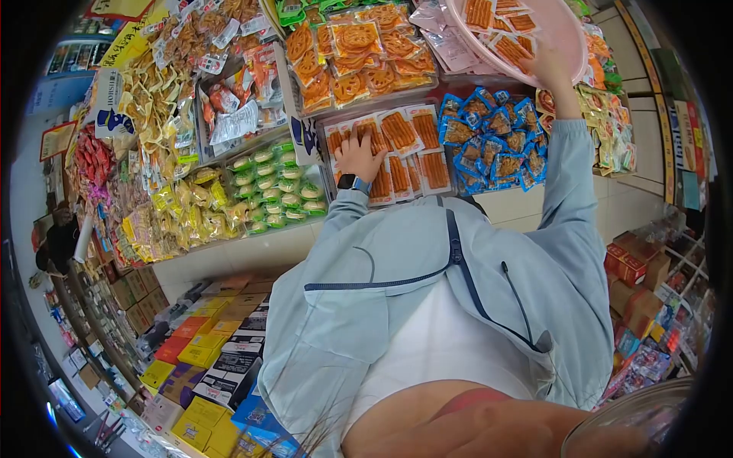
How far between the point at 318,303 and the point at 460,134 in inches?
19.08

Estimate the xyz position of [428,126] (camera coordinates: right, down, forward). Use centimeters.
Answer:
(15.2, -25.8, 50.9)

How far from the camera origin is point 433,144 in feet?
1.700

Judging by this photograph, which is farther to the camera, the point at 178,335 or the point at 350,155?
the point at 178,335

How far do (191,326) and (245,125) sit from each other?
1.244m

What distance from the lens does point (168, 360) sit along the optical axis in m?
0.748

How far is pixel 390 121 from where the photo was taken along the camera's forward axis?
515 millimetres

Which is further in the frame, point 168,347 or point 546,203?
point 168,347

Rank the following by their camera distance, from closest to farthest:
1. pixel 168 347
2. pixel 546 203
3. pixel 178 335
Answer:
pixel 546 203, pixel 168 347, pixel 178 335

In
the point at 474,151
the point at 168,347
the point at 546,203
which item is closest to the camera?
the point at 546,203

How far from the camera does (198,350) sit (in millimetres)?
817

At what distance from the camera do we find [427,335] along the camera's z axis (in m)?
0.182

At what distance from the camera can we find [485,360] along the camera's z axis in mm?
153

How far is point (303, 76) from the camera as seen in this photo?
1.300 ft

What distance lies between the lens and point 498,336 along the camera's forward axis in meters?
0.161

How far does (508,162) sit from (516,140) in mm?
63

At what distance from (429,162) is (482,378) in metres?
0.486

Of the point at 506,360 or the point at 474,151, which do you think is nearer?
the point at 506,360

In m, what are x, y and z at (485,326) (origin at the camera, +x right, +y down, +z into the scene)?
(0.103, 0.079, 0.171)

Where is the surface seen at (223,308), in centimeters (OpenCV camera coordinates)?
(-89.9, 47.0, 126.1)

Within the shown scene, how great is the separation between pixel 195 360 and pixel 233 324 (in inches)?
14.82

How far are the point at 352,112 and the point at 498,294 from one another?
51.3 cm

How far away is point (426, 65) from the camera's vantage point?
365 millimetres
